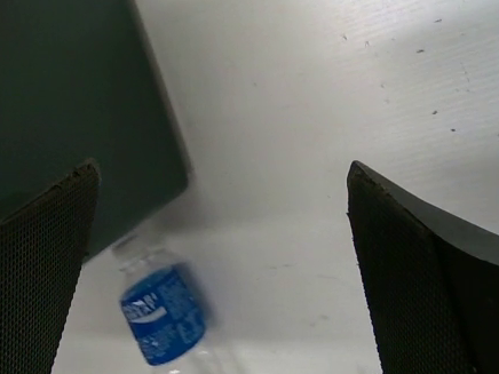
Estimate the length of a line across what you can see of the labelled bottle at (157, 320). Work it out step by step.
Actual size ~ 6.6 cm
Edges: (132, 332), (198, 303)
Size in the image = sqrt((198 - 132)**2 + (332 - 303)**2) = 72 px
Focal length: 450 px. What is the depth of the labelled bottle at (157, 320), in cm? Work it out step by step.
Depth = focal length * actual size / size in the image = 450 * 6.6 / 72 = 41.2 cm
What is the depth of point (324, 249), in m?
0.366
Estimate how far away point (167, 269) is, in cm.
44.5
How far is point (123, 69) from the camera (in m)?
0.370
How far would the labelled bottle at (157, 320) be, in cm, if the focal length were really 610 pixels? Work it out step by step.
Depth = focal length * actual size / size in the image = 610 * 6.6 / 72 = 55.9 cm
